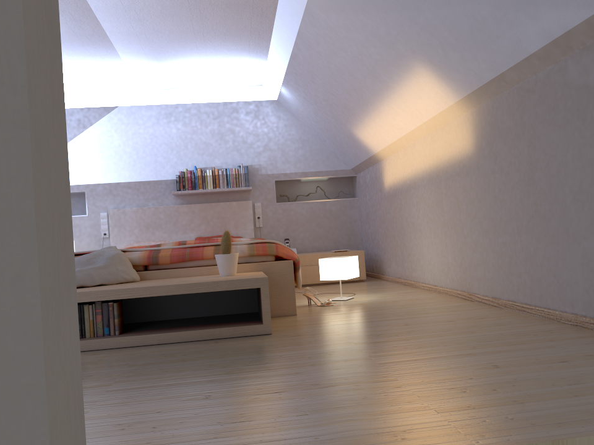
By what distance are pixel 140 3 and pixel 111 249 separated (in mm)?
1987

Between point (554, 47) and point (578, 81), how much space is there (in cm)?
21

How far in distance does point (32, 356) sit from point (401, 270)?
4512 mm

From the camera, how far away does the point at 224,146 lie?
21.6 ft

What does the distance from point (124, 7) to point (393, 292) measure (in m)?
3.10

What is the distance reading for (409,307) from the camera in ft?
11.7

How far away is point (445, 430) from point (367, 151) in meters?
4.56

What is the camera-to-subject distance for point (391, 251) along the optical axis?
5.47 meters

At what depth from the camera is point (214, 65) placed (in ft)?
18.9

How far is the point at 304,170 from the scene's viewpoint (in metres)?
6.68

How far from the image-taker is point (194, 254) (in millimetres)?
3594

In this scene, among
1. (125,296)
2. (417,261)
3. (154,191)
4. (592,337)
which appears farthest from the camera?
(154,191)

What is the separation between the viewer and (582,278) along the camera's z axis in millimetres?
2496

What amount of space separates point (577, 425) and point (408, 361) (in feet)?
2.64

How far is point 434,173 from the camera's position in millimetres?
4206

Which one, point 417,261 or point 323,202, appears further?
point 323,202

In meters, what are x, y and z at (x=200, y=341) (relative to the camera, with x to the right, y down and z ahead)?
(-0.50, 0.62, 2.85)

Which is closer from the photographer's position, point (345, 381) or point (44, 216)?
point (44, 216)

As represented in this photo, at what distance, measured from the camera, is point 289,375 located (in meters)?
2.00

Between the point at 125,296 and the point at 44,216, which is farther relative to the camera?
the point at 125,296

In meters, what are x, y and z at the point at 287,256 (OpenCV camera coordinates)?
(-0.06, 0.23, 3.67)

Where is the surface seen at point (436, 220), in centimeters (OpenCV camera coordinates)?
(108, -1, 423)

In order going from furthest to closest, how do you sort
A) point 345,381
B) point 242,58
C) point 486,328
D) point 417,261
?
point 242,58 > point 417,261 > point 486,328 > point 345,381
